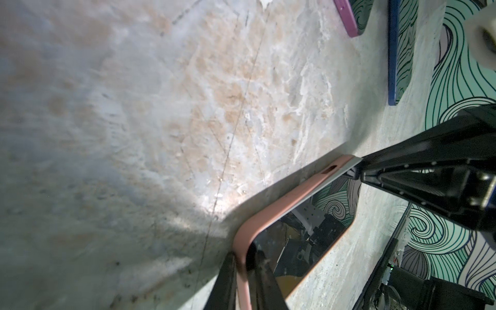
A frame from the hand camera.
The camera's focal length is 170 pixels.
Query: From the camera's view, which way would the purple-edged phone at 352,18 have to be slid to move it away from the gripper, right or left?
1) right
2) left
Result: 1
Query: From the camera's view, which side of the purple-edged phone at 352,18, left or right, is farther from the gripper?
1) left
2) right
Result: 2
